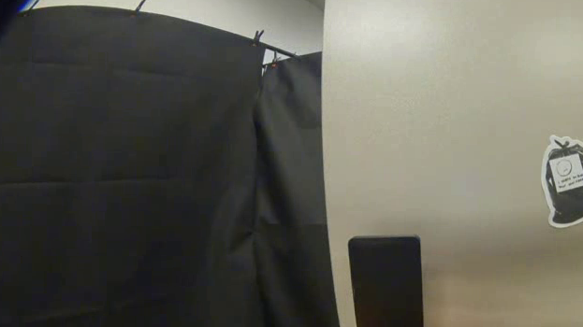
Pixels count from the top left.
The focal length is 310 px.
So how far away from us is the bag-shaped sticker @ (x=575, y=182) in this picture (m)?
0.106
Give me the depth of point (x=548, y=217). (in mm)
113
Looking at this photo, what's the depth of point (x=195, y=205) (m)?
1.130
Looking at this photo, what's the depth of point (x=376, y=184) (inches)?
6.7
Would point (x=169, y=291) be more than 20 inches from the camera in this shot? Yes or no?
yes
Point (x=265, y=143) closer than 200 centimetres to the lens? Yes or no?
yes
